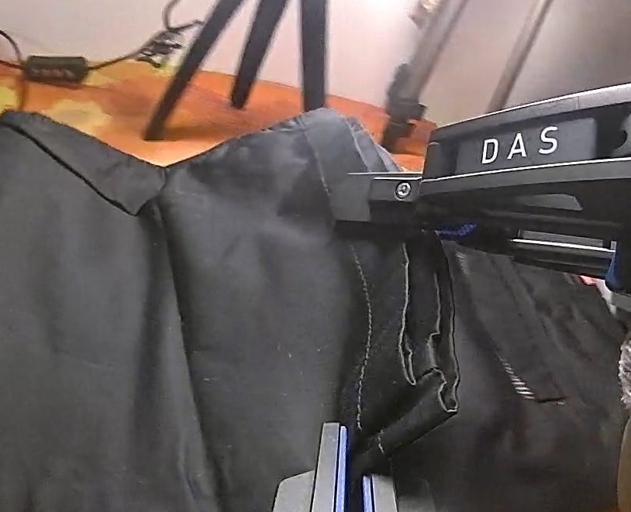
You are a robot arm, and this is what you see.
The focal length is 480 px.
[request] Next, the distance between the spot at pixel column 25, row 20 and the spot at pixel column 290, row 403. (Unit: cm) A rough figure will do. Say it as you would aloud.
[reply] Forty-one centimetres
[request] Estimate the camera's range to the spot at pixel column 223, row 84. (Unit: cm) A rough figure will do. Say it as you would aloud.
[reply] Thirty-seven centimetres
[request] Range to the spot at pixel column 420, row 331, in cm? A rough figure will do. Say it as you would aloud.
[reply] Twelve centimetres
